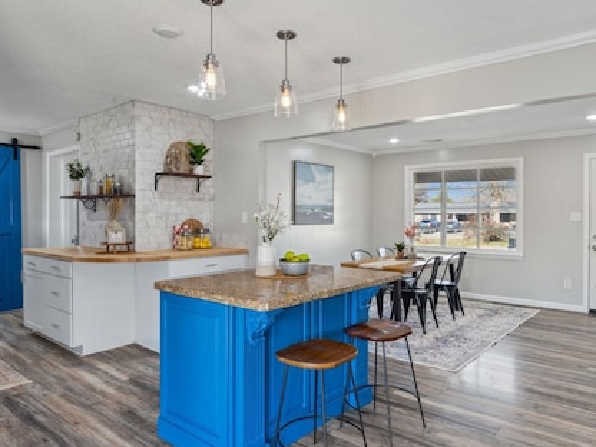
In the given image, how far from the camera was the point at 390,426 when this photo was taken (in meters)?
2.66

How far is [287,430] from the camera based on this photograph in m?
2.63

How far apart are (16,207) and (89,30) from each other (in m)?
4.23

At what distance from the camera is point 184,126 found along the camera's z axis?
16.9 ft

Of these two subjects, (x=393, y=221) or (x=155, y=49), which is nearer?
(x=155, y=49)

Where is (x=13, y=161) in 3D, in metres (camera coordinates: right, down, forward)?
(-3.79, -0.82, 6.29)

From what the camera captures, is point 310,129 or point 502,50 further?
point 310,129

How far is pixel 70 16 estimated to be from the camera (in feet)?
9.21

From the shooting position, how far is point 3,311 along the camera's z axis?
6.08 metres

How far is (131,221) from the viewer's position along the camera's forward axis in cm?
480

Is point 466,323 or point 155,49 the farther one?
point 466,323

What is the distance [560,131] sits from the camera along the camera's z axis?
6.24 metres

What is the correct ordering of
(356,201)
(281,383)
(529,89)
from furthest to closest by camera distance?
1. (356,201)
2. (529,89)
3. (281,383)

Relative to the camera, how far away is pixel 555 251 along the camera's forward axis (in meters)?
6.43

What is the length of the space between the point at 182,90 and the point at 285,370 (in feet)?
9.56

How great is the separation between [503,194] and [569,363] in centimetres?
338

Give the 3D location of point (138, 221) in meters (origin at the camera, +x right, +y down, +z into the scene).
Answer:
(-1.61, -0.01, 4.72)

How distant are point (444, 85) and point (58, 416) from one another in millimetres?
3588

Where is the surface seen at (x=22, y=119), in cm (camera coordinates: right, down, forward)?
(-335, -125, 577)

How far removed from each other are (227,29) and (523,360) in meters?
3.68

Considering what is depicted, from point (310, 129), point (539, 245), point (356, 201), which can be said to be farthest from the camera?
point (356, 201)

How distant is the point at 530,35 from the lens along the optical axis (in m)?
3.01

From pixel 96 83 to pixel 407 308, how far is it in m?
4.07
